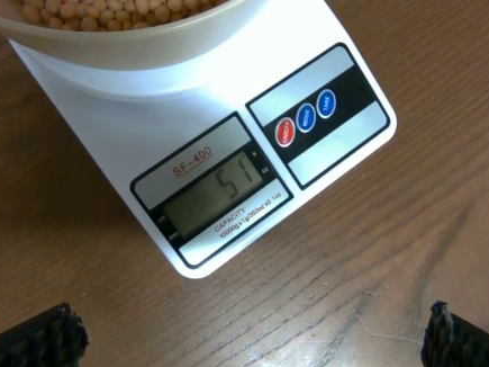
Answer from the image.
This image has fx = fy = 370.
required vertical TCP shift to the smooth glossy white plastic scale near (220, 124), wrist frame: up 2.5 centimetres
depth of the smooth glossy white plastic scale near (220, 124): 19.2 centimetres
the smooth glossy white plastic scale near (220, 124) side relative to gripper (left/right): left
